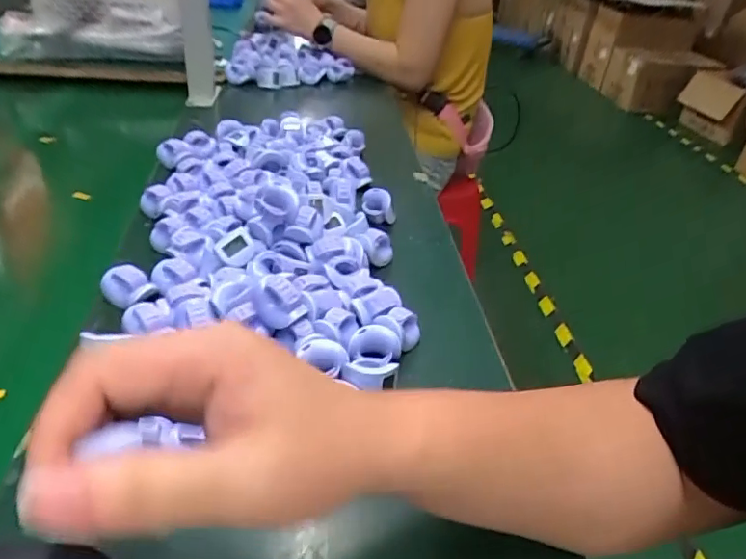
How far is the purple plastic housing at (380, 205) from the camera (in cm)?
59.2
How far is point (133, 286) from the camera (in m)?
0.430
